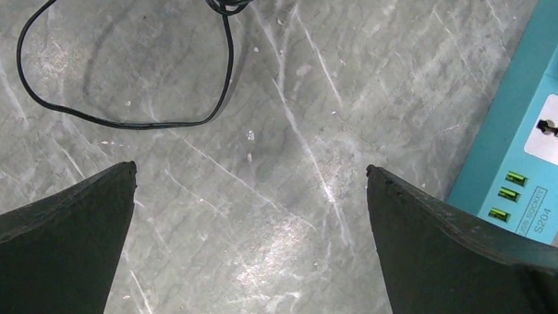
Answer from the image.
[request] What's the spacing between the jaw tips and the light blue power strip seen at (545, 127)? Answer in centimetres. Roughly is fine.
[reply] Distance is 17 cm.
